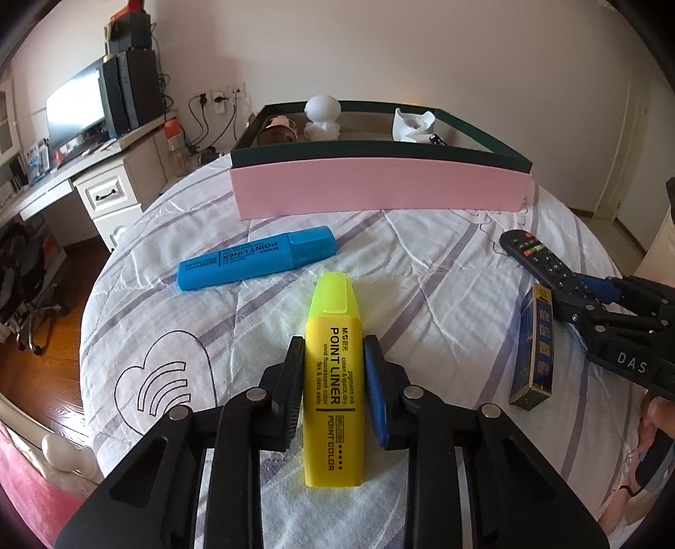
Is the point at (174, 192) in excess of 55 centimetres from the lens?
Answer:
no
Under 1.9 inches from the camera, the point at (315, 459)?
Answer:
no
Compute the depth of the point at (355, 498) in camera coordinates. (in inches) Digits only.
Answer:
2.8
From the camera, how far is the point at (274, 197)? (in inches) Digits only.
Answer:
7.5
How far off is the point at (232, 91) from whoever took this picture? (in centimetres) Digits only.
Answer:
93.8
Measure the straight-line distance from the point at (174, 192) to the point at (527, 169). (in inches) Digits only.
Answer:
14.7
